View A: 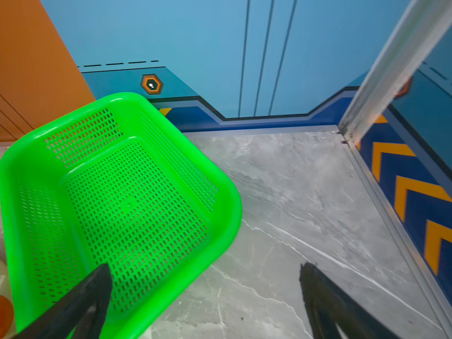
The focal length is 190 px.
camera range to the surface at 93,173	37 centimeters.
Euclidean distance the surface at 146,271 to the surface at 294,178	30 centimeters.
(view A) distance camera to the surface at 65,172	36 centimeters.
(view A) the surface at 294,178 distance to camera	39 centimeters.
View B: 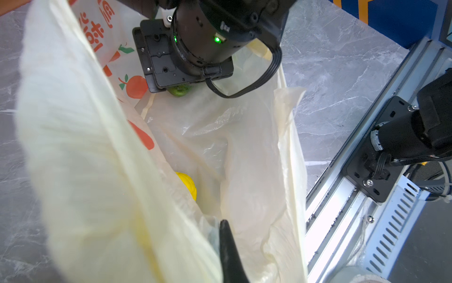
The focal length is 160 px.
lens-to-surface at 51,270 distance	21 centimeters.
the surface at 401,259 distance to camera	23 centimeters.
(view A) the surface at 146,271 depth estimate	28 centimeters.
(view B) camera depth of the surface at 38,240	22 centimeters.
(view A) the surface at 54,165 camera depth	34 centimeters.
